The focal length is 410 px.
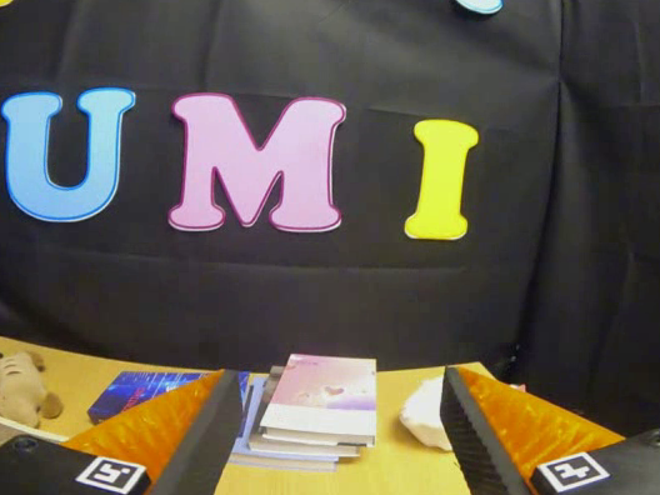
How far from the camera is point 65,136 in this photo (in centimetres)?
72.1

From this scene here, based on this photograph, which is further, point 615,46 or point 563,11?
point 563,11

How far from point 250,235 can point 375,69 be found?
0.49 m

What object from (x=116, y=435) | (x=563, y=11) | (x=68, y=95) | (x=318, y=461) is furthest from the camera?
(x=563, y=11)

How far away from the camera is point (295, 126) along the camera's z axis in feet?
2.64

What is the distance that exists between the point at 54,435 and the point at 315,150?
803 millimetres

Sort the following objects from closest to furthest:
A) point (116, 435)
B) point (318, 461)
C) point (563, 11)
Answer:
1. point (116, 435)
2. point (318, 461)
3. point (563, 11)

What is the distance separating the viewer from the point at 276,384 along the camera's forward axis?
662mm

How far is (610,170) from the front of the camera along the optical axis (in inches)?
32.45

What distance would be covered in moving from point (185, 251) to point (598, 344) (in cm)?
100.1

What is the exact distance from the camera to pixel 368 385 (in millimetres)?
630

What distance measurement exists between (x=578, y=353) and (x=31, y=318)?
4.558 feet

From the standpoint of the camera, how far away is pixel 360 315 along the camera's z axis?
36.56 inches

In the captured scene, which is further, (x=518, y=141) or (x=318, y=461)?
(x=518, y=141)

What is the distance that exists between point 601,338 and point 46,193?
4.423 ft

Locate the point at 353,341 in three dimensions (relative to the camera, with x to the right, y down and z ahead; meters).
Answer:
(0.052, 0.255, 0.938)

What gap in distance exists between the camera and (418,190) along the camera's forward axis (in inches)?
35.17

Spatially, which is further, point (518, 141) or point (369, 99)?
point (518, 141)

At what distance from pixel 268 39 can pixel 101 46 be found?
374 mm

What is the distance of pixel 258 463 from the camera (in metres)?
0.52

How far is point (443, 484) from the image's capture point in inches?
19.02

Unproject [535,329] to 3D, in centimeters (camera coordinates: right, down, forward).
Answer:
(57.5, 27.9, 104.1)

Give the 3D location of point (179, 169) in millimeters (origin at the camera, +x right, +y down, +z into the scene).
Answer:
(-310, -177, 785)
